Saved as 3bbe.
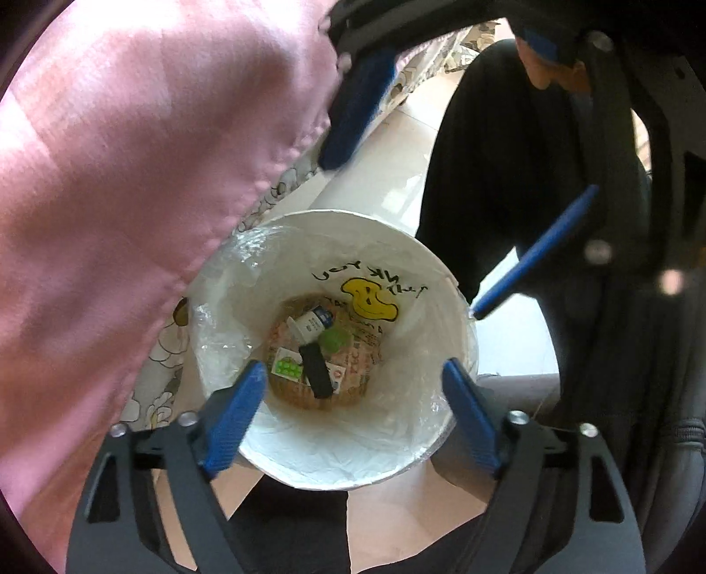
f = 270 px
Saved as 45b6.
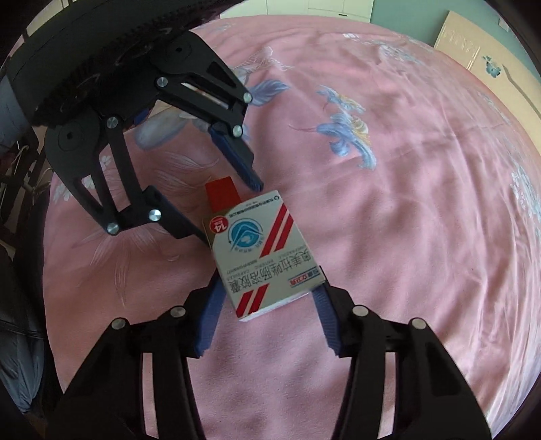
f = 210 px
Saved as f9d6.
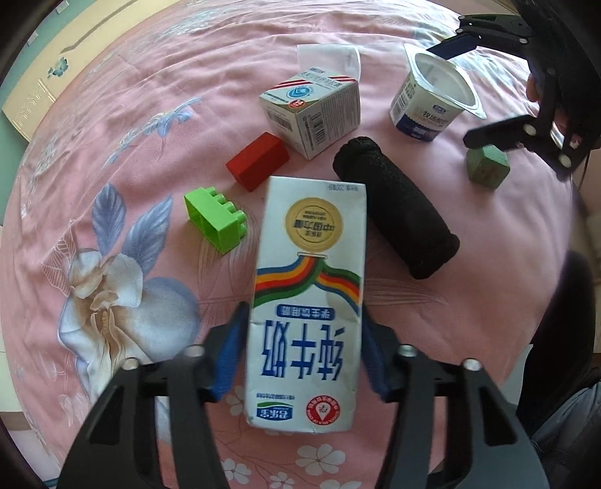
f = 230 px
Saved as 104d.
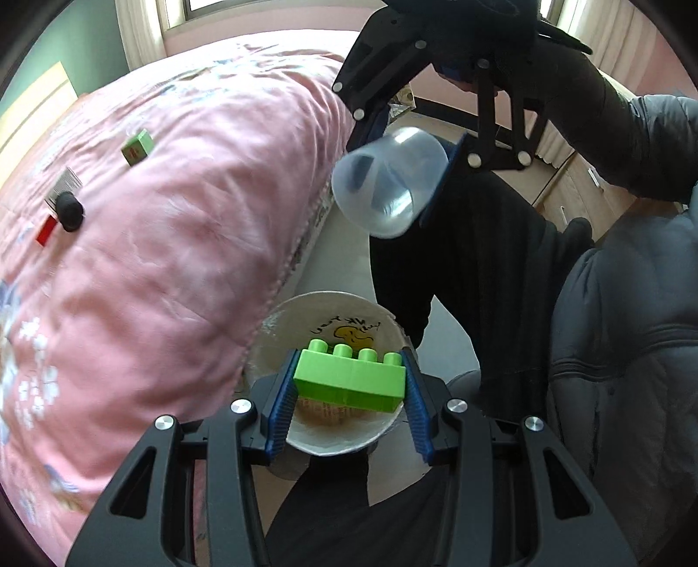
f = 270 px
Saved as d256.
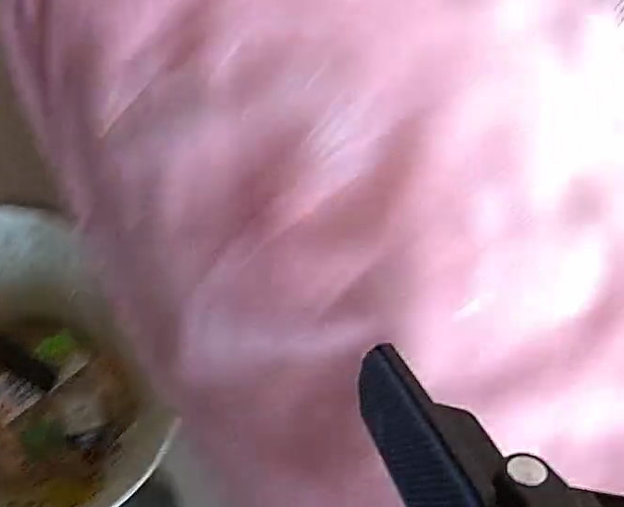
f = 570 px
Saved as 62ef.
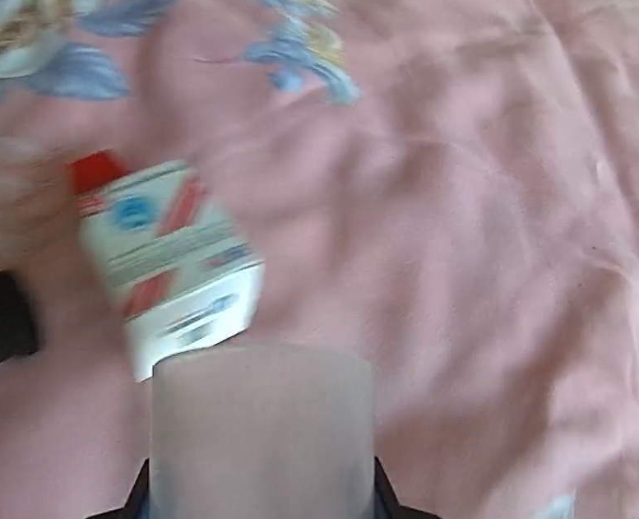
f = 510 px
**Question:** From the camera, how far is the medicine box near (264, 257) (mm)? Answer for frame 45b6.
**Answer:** Roughly 93 mm.

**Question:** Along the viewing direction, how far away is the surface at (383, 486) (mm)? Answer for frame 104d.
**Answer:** Roughly 525 mm.

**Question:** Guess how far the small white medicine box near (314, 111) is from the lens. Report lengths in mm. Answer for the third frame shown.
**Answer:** Roughly 120 mm.

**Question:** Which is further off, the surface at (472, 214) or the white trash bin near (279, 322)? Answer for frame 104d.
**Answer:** The white trash bin near (279, 322).

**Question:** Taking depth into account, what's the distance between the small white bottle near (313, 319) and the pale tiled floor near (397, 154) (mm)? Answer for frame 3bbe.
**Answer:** Roughly 568 mm.

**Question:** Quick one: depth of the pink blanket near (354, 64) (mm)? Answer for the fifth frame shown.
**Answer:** Roughly 187 mm.

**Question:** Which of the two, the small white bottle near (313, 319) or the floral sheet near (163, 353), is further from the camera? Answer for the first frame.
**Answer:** The small white bottle.

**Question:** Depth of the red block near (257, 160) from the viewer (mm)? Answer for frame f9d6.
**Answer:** Roughly 141 mm.

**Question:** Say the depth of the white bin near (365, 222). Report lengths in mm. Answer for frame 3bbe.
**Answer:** Roughly 245 mm.

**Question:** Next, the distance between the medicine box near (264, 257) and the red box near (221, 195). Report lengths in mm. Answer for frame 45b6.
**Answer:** Roughly 64 mm.

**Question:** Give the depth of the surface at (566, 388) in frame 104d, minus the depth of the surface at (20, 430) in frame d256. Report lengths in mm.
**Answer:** -378 mm.

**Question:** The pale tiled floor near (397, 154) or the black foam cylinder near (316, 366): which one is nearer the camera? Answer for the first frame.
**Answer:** The black foam cylinder.

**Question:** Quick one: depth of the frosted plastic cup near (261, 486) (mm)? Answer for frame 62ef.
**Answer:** Roughly 77 mm.

